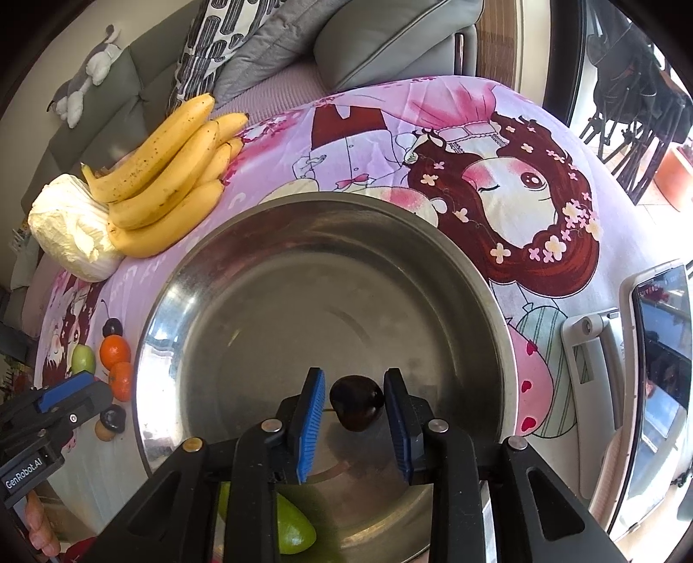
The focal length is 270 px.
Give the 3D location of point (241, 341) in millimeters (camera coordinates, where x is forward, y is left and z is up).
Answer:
(167, 74, -24)

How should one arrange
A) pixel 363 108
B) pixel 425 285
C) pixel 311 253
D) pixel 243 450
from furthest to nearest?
pixel 363 108
pixel 311 253
pixel 425 285
pixel 243 450

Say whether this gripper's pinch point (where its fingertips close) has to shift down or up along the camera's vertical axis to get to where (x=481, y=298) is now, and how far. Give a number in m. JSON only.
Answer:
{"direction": "up", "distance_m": 0.040}

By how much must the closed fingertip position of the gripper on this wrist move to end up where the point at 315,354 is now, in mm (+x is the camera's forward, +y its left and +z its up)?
(23, 22, 8)

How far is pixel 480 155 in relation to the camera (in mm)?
175

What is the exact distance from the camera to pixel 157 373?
0.15m

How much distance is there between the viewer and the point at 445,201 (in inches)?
6.43

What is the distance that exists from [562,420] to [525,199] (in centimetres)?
14.7

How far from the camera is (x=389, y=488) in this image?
113mm

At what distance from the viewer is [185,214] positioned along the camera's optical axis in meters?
0.22

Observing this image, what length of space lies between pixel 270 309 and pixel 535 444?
17.9 cm

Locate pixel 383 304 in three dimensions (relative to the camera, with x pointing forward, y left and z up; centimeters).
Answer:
(15.2, -1.8, 0.0)

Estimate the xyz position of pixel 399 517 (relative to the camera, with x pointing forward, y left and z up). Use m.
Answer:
(0.101, -0.024, -0.107)

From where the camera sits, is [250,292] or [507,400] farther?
[250,292]

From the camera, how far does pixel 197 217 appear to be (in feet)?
0.76

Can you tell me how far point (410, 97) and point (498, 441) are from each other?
1.119 ft

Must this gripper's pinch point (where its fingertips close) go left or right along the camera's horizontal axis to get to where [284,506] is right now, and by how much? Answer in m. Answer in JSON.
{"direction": "left", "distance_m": 0.035}

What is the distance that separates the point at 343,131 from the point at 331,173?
0.245 ft

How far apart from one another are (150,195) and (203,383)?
0.641 ft

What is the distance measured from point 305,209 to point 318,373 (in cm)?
10.3

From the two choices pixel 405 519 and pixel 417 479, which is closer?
pixel 417 479

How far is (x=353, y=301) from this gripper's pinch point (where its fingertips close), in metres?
0.05

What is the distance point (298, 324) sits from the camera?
0.16 meters

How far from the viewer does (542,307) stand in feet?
0.41

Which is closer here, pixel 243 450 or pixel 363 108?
pixel 243 450

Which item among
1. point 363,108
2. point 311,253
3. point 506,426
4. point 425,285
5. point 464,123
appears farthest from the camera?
point 363,108

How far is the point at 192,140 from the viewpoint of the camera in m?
0.20
